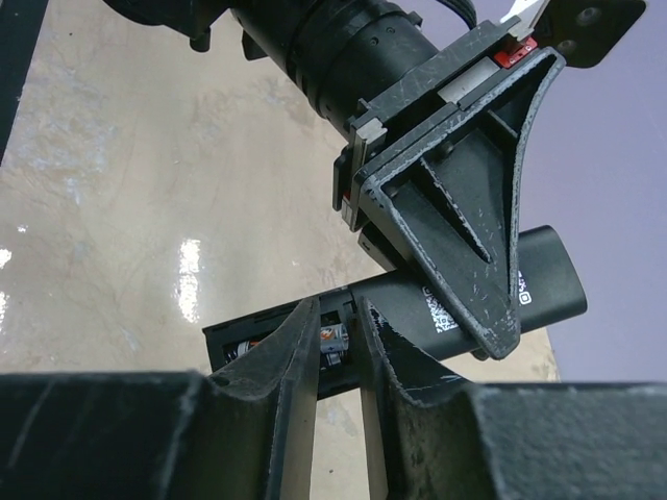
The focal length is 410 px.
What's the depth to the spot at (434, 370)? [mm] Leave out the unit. 81
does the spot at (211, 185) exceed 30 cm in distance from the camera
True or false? True
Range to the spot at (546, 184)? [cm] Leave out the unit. 67.9
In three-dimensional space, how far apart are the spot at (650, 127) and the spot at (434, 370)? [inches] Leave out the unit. 25.6
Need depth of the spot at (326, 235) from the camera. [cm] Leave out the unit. 50.0
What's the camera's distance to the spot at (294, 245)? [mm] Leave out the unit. 472
